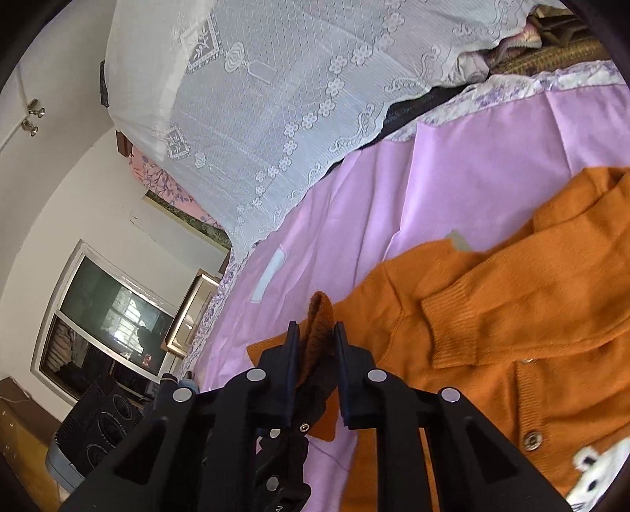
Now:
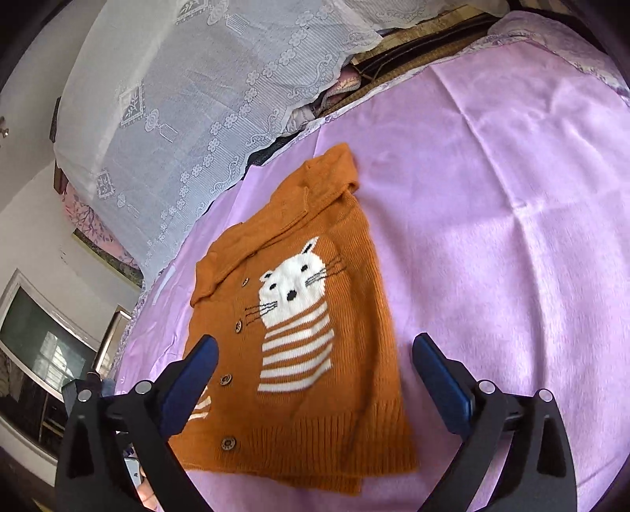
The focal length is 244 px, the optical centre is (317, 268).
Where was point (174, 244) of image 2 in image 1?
[275, 212]
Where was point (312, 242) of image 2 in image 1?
out of view
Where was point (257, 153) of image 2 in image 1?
[402, 102]
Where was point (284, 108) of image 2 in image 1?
[448, 48]
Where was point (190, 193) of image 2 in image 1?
[300, 150]
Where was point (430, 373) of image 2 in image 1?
on the gripper
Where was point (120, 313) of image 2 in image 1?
[202, 277]
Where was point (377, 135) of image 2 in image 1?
out of view
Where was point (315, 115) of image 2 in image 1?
[490, 67]
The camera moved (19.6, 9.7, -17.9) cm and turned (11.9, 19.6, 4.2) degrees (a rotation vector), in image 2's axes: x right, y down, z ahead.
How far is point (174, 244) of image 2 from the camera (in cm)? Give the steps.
In image 1: (275, 212)
Lens distortion: too large to triangulate
Depth ≈ 94.5 cm
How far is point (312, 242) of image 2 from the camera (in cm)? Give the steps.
In image 1: out of view, so can't triangulate
Depth ≈ 21.9 cm
